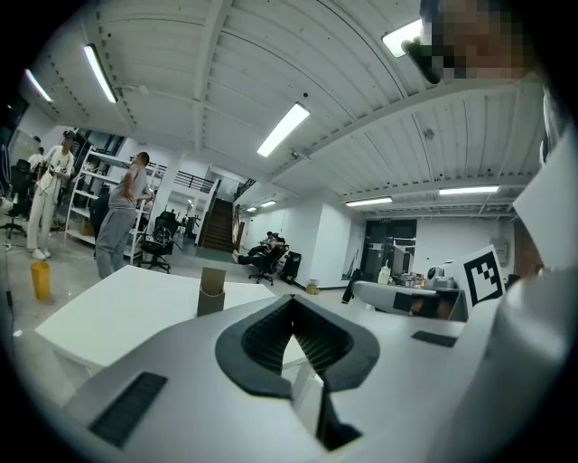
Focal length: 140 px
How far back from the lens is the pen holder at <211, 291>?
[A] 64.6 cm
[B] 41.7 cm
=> [B] 41.7 cm
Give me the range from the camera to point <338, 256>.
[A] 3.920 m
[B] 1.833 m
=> [A] 3.920 m
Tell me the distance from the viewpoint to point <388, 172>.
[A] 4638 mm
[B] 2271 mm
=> [B] 2271 mm
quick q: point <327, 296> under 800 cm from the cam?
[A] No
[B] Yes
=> [B] Yes
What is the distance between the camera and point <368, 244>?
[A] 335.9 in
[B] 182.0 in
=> [B] 182.0 in
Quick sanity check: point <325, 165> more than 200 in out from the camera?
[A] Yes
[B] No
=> [B] No
